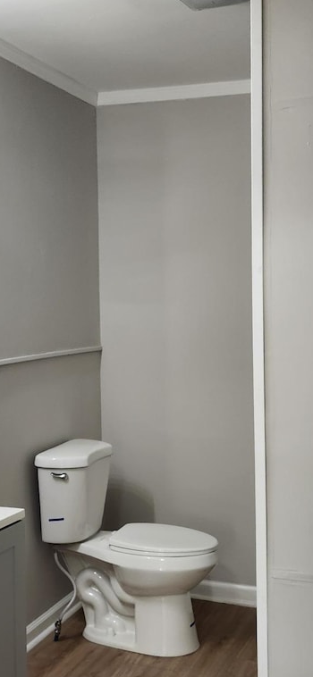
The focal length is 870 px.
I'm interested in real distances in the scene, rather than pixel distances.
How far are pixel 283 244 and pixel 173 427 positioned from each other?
1.95 m

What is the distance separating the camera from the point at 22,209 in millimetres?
3363

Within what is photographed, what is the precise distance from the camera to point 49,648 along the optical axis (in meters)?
3.39

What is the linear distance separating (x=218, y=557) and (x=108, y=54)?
2218mm

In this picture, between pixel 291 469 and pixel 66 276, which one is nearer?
pixel 291 469

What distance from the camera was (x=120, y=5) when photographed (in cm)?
287

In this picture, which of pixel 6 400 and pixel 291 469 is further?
pixel 6 400

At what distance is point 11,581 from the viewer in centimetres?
233

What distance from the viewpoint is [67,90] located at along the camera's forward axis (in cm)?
377

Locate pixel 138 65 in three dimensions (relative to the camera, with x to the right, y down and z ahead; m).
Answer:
(-0.08, -1.09, 3.60)

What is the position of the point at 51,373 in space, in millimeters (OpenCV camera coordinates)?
(-437, 149, 3604)

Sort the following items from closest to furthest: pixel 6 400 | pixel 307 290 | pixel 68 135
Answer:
pixel 307 290
pixel 6 400
pixel 68 135

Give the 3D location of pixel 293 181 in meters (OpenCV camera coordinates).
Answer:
(0.34, -0.38, 2.20)

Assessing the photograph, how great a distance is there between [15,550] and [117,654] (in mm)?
1228

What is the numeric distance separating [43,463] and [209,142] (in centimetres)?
162

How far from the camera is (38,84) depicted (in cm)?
351

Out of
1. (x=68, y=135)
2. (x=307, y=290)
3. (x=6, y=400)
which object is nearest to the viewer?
(x=307, y=290)

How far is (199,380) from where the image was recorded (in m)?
3.97

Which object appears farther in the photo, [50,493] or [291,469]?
[50,493]

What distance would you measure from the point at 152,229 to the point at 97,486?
1.23 m

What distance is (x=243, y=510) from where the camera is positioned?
3.91 m

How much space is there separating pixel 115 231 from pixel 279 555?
222 centimetres

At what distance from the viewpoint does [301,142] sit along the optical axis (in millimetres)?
2189
